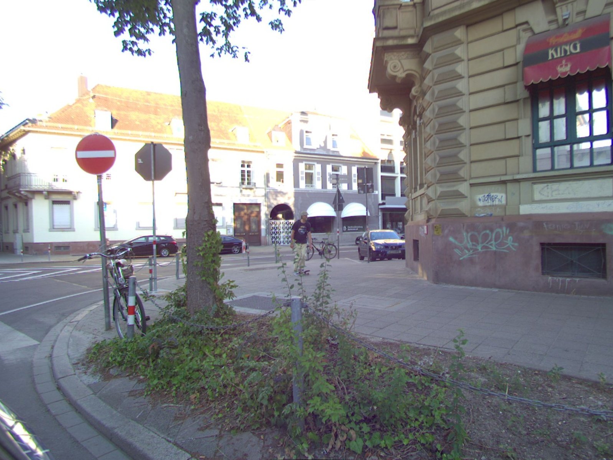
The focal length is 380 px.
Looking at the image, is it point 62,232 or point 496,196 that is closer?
point 496,196

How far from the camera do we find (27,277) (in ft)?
48.1

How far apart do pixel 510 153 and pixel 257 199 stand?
27.9 metres

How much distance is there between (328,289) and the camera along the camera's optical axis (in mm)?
7781

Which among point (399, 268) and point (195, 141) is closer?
point (195, 141)

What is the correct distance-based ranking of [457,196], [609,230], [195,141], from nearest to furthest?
[195,141], [609,230], [457,196]

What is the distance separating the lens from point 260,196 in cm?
3355

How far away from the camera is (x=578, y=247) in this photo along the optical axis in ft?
20.2

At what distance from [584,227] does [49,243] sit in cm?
3016

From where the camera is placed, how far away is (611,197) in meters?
5.86

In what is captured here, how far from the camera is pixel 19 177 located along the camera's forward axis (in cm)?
2796

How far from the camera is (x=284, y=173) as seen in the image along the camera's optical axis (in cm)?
3524

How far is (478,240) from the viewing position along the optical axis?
7044 mm

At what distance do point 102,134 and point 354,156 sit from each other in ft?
111

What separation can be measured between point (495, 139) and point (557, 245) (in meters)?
2.10

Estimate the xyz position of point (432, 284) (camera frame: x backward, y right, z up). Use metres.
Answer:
(-7.57, 2.51, -1.05)

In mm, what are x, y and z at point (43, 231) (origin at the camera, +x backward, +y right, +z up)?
(-26445, -17952, -111)

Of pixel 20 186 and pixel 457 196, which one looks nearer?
pixel 457 196

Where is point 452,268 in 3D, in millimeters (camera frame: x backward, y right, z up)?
(-7378, 2840, -731)

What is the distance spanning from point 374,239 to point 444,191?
417 inches

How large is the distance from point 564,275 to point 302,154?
29903 millimetres

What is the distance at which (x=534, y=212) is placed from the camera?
21.4ft

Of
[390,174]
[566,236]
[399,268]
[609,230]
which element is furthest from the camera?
[390,174]
